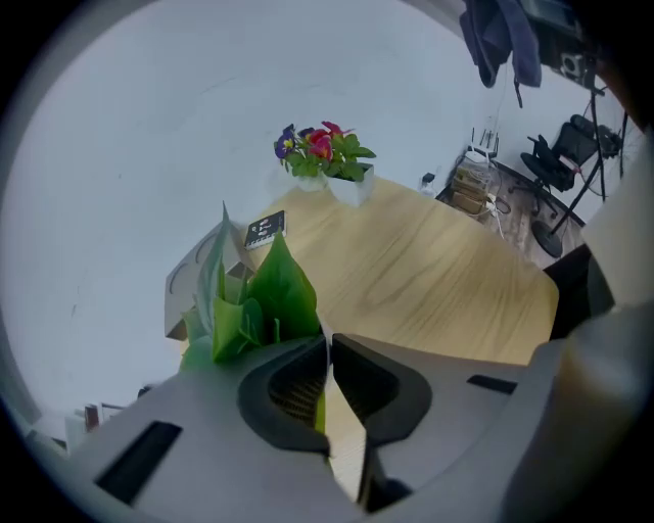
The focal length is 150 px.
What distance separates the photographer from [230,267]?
23.4 cm

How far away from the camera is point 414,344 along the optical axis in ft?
0.511

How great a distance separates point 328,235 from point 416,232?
0.151 meters

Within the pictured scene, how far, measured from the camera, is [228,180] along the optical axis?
0.288 meters

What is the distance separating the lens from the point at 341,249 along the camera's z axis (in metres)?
0.252

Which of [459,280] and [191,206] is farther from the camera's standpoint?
[191,206]

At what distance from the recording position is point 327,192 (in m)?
0.348

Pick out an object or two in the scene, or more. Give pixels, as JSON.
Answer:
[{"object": "plant", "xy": [257, 301]}]

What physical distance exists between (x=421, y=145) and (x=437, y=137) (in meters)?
0.210

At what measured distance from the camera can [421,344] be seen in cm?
15.3

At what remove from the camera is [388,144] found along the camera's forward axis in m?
0.485

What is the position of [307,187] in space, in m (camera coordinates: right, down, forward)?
(-0.052, -0.190, 0.366)

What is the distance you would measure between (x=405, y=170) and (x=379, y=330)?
776 mm

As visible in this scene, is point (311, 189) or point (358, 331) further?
point (311, 189)

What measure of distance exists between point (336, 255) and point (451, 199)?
1573 mm

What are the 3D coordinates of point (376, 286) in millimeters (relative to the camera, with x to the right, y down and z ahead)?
(67, 33, 205)

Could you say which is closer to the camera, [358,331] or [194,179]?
[358,331]

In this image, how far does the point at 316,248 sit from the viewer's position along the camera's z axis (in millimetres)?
267
